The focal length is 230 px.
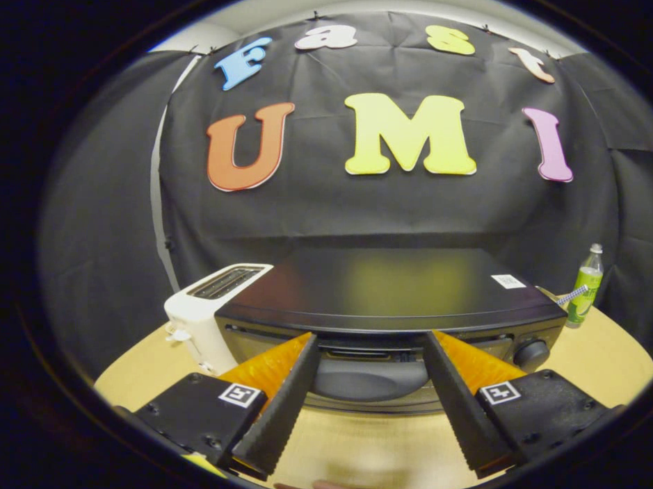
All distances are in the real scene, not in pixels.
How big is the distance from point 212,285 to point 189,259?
48.0 centimetres

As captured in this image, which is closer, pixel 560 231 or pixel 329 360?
pixel 329 360

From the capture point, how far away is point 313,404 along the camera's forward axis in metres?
0.221

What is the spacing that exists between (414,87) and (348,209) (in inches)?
19.12

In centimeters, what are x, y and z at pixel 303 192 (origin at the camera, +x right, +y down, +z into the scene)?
(-6.2, -15.2, 56.5)

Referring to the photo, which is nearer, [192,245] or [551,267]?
[551,267]

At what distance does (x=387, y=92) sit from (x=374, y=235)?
48.7 cm

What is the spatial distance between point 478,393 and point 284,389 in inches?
3.24

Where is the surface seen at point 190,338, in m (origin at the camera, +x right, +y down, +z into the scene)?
(-0.183, 0.131, 0.231)

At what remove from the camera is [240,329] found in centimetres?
18.0

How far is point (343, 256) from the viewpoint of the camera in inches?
12.93

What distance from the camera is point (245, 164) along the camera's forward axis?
0.597 m

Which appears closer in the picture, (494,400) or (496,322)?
(494,400)

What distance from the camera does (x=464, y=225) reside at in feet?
1.529

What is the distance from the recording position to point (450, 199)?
473mm

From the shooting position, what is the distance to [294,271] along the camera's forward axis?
285 mm

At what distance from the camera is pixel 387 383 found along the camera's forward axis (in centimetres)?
11.0
